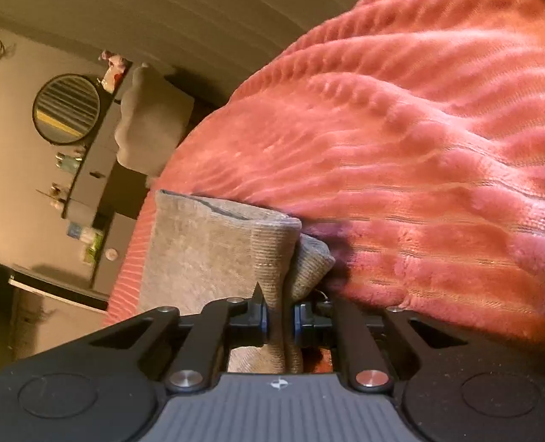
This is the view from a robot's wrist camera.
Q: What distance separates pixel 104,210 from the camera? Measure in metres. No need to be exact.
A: It's 1.46 metres away.
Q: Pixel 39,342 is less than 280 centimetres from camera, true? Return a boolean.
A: True
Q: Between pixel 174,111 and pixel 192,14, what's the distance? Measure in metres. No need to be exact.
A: About 0.47 metres.
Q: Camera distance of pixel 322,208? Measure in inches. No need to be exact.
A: About 7 inches from the camera.
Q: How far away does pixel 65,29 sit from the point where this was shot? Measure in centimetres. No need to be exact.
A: It's 121 centimetres away.
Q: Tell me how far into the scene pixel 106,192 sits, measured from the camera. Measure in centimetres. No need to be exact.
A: Depth: 146 centimetres.
